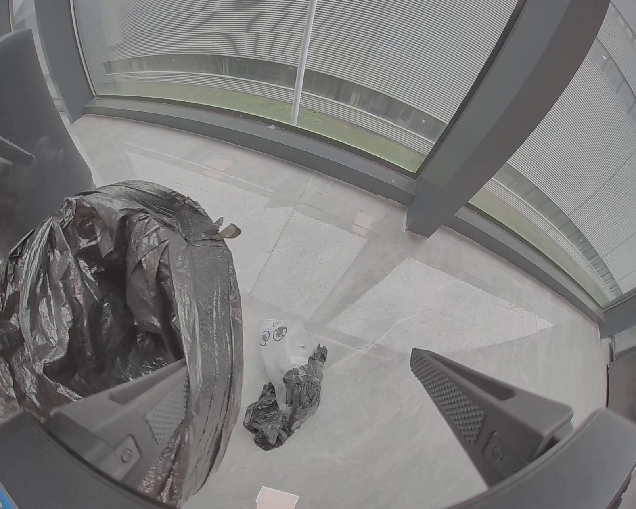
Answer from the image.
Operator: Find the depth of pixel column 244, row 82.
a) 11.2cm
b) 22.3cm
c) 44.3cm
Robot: c) 44.3cm
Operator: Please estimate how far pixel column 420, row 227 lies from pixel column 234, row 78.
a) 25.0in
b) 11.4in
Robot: a) 25.0in
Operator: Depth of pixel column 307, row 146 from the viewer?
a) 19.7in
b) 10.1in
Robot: a) 19.7in
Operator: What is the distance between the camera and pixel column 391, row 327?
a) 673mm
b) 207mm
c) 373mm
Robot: c) 373mm
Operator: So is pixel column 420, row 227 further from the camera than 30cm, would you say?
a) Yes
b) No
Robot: a) Yes
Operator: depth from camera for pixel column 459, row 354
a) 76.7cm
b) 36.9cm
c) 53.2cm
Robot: b) 36.9cm
